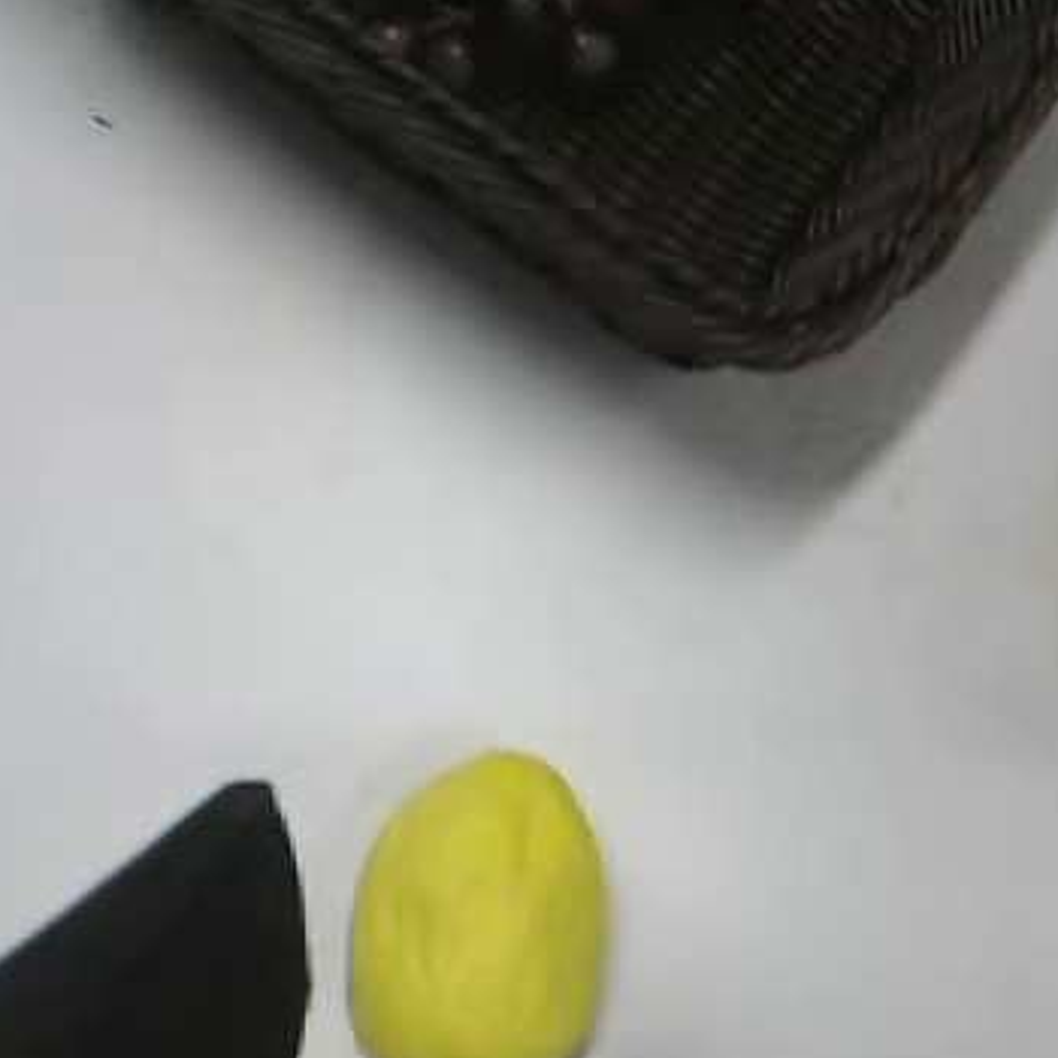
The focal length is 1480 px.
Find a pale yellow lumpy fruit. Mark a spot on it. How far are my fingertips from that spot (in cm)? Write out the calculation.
Where the fingertips would meet: at (732, 900), depth ≈ 12.1 cm
Pale yellow lumpy fruit: at (482, 893), depth ≈ 33.3 cm
Forward = object depth - fingertip depth = 33.3 - 12.1 = 21.2 cm
Right of the fingertips ≈ -5.8 cm
Down from the fingertips ≈ 4.3 cm
Distance = √(forward² + right² + down²) = √(21.2² + (-5.8)² + 4.3²) = 22.4 cm
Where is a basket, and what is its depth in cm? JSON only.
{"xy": [772, 182], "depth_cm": 43.5}
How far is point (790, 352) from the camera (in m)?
0.33
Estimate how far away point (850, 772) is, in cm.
40.7
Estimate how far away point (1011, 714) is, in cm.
41.5
